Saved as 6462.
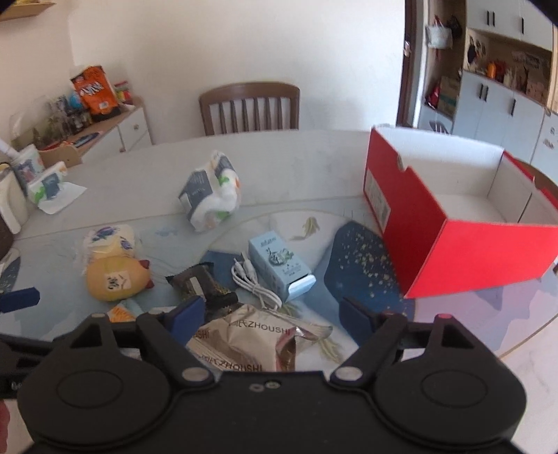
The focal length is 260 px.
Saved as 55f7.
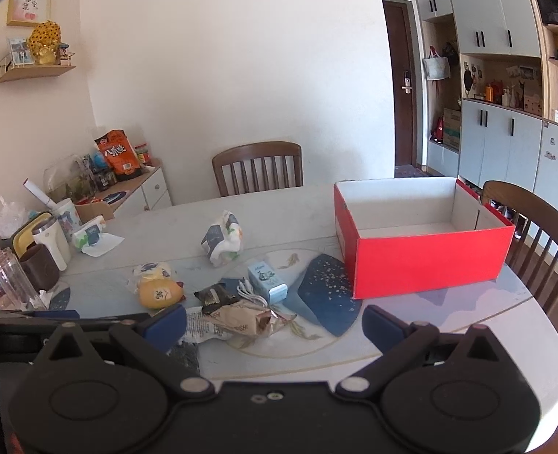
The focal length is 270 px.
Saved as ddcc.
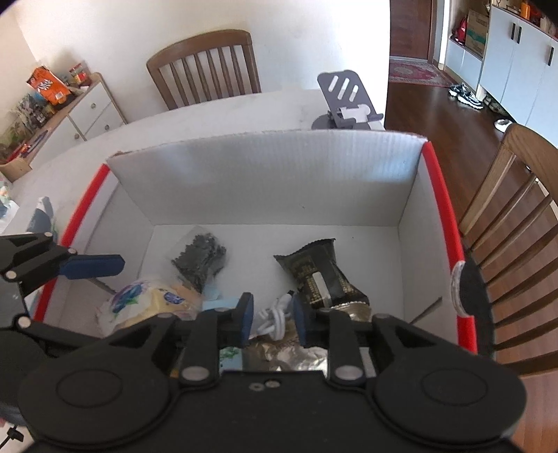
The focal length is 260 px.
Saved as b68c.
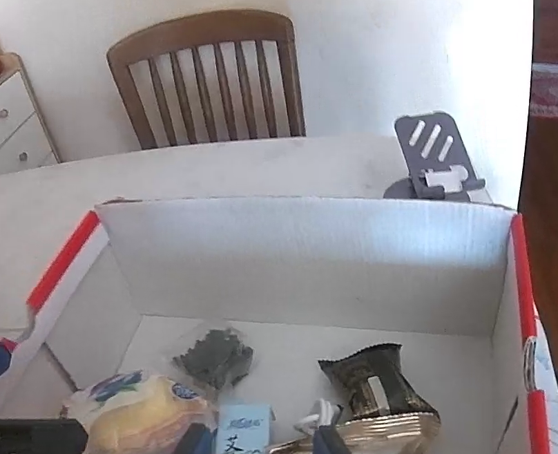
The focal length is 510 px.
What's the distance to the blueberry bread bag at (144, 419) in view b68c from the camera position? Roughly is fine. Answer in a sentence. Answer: From the lens, the blueberry bread bag at (144, 419) in view b68c is about 10 in away.
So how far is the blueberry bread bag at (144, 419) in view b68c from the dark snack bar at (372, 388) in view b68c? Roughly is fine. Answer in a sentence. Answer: The direct distance between the blueberry bread bag at (144, 419) in view b68c and the dark snack bar at (372, 388) in view b68c works out to 5 in.
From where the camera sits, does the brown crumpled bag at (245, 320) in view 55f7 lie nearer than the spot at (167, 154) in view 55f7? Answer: yes
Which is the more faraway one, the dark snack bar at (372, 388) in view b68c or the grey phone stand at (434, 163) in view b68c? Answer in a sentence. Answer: Between the dark snack bar at (372, 388) in view b68c and the grey phone stand at (434, 163) in view b68c, the greater distance from the camera belongs to the grey phone stand.
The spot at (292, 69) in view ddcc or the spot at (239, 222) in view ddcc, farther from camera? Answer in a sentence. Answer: Depth comparison of the spot at (292, 69) in view ddcc and the spot at (239, 222) in view ddcc: the farther is the spot at (292, 69) in view ddcc.
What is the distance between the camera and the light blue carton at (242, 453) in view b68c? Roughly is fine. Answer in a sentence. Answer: The light blue carton at (242, 453) in view b68c has a depth from the camera of 10 in.
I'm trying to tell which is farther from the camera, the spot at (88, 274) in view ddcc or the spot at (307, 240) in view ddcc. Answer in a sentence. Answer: Of the two, the spot at (88, 274) in view ddcc and the spot at (307, 240) in view ddcc, the farther is the spot at (307, 240) in view ddcc.
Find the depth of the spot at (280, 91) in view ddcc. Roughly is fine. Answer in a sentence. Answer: The distance from the camera to the spot at (280, 91) in view ddcc is 16 in.
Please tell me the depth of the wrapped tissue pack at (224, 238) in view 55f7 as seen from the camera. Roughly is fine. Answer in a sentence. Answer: The camera's distance to the wrapped tissue pack at (224, 238) in view 55f7 comes out to 19 in.
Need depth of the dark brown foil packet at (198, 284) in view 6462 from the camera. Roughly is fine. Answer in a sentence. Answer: The picture puts the dark brown foil packet at (198, 284) in view 6462 at a depth of 9 in.
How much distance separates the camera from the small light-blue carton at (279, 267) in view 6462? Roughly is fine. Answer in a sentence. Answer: The distance from the camera to the small light-blue carton at (279, 267) in view 6462 is 10 in.
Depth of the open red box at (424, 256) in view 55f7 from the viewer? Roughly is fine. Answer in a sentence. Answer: Seen from the camera, the open red box at (424, 256) in view 55f7 lies at a depth of 13 in.
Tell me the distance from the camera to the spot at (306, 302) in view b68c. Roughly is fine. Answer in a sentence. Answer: The camera's distance to the spot at (306, 302) in view b68c comes out to 14 in.
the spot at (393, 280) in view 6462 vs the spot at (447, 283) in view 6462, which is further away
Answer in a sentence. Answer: Checking the spot at (393, 280) in view 6462 against the spot at (447, 283) in view 6462, the farther from the camera turns out to be the spot at (393, 280) in view 6462.
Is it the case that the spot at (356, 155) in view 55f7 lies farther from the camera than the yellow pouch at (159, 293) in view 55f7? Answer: yes
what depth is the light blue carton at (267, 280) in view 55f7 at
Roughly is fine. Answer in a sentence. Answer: The light blue carton at (267, 280) in view 55f7 appears at a camera distance of 16 in.
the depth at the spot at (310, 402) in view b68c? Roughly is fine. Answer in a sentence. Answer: The spot at (310, 402) in view b68c is at a depth of 12 in.
